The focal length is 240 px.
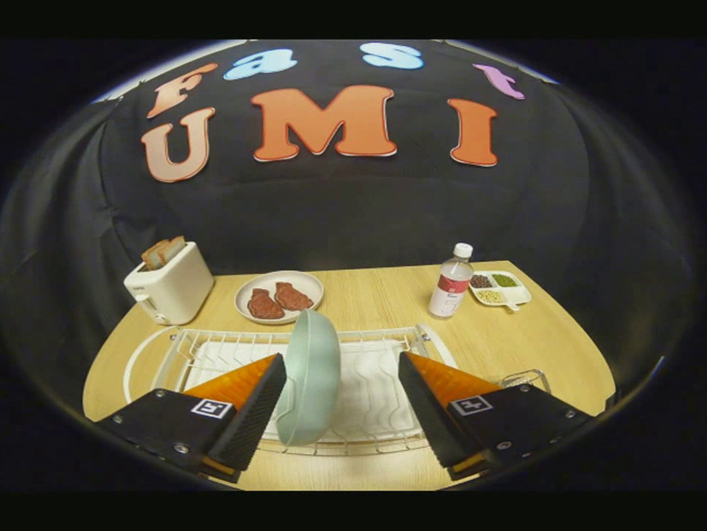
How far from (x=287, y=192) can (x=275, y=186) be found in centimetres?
3.9

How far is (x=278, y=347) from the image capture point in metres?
0.384

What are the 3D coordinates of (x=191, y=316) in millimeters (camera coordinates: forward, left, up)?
(441, 360, -129)

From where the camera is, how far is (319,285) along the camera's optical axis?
548mm

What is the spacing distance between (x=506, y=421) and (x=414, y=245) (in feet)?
2.188

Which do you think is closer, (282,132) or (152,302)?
(152,302)

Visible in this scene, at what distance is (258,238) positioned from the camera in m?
0.667

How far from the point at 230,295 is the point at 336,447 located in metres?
0.468

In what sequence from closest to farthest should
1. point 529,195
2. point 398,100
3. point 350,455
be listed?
1. point 350,455
2. point 398,100
3. point 529,195

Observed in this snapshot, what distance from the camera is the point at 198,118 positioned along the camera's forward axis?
1.447ft

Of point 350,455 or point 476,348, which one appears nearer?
point 350,455

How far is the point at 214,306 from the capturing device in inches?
19.55

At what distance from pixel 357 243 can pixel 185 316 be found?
0.500 meters

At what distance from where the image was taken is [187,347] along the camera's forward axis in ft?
1.177

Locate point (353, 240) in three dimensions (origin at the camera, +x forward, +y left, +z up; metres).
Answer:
(0.683, -0.002, 0.083)

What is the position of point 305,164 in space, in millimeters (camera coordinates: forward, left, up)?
(564, 119, 299)

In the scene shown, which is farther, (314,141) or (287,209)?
(287,209)

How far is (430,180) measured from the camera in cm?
59.7

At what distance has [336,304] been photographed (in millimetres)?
518

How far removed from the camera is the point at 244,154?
530 mm

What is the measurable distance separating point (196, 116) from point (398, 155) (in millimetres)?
582

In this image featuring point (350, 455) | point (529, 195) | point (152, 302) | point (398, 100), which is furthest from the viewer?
point (529, 195)

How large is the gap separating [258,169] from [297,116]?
0.193m
